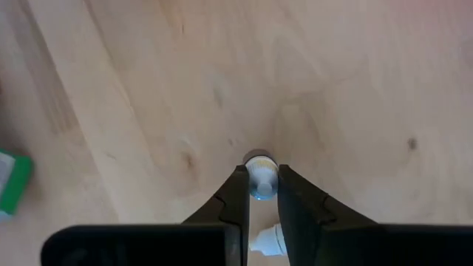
gap fingertips the tiny white bottle near x=260, y=177 (cm): 1.0
